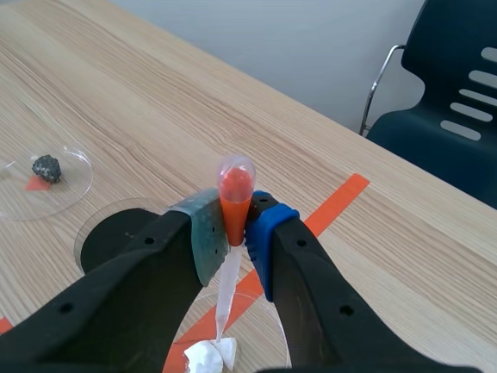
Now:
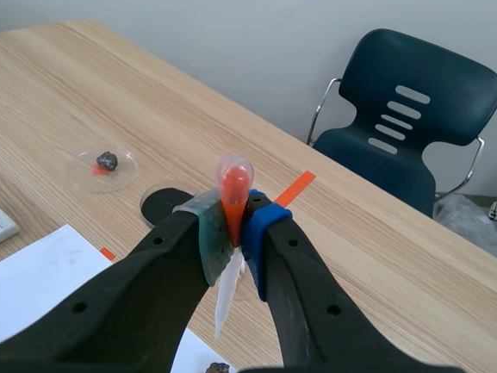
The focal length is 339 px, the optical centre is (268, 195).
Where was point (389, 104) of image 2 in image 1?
[472, 75]
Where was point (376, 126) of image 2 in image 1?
[452, 105]
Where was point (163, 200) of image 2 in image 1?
[119, 229]
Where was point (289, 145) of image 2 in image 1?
[329, 134]
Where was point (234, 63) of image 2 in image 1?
[268, 37]
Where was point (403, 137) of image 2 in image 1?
[490, 118]
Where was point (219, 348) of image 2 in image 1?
out of view
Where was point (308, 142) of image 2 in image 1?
[362, 130]
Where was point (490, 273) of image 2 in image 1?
out of view
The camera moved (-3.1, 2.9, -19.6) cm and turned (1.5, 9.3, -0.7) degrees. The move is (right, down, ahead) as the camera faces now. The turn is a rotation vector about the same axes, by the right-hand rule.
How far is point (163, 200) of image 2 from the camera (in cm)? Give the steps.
Same point in image 1: (119, 229)
Lens distortion: small
With the camera's turn undone = (119, 229) rotated by (-1.5, -9.3, 0.7) degrees = (46, 239)
Shift in x = 46 - 163 = -117 px
Pixels from centre = 46 - 268 = -222 px
Depth = (focal length * move right - pixels from centre * move ahead) / shift = (339 * (-3.1) - (-222) * (-19.6)) / (-117) = (-1050.9 - 4351.2) / (-117) = -5402.1 / (-117) = 46.2 cm
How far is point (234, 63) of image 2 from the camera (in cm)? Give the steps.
Same point in image 1: (268, 37)
Lens distortion: small
With the camera's turn undone = (268, 37) rotated by (-1.5, -9.3, 0.7) degrees = (215, 45)
Shift in x = 215 - 234 = -19 px
Pixels from centre = 215 - 268 = -53 px
Depth = (focal length * move right - pixels from centre * move ahead) / shift = (339 * (-3.1) - (-53) * (-19.6)) / (-19) = (-1050.9 - 1038.8) / (-19) = -2089.7 / (-19) = 110.0 cm
